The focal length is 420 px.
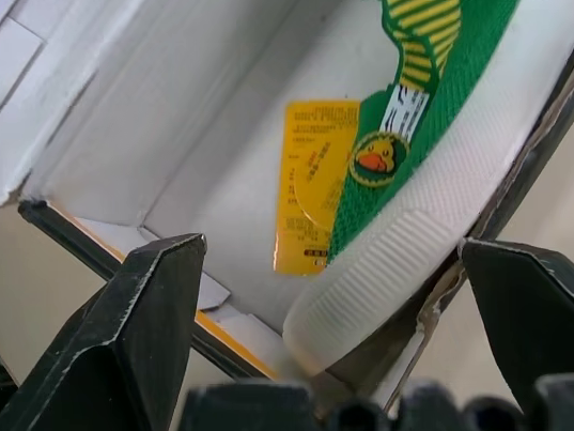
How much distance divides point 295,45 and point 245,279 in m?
0.105

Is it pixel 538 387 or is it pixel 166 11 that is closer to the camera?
pixel 538 387

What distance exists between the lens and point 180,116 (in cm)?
17.4

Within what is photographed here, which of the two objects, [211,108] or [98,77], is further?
[211,108]

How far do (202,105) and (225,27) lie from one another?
0.033 m

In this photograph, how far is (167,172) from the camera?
0.614 ft

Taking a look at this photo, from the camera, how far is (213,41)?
0.165 m

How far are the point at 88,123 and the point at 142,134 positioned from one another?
2.9 cm

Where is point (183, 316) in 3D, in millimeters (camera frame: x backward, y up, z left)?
(-84, -20, 21)

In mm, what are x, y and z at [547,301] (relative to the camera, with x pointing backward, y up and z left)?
(-67, -14, -43)

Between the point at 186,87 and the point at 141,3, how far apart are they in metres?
0.043

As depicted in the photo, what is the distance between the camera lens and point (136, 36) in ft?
0.429

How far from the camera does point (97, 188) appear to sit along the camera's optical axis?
0.154 metres

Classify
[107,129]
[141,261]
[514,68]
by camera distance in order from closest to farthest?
[141,261]
[514,68]
[107,129]

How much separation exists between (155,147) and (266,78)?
57 mm

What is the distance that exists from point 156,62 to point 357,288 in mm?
102

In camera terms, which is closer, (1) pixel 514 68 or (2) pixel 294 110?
(1) pixel 514 68

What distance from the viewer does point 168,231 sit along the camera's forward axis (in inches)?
7.28

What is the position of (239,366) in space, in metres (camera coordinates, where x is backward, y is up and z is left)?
(-0.118, -0.043, 0.013)

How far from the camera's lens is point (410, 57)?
154mm

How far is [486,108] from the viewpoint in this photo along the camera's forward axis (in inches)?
4.03

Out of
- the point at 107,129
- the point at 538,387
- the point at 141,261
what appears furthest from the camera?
the point at 107,129

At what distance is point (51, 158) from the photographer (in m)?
0.128
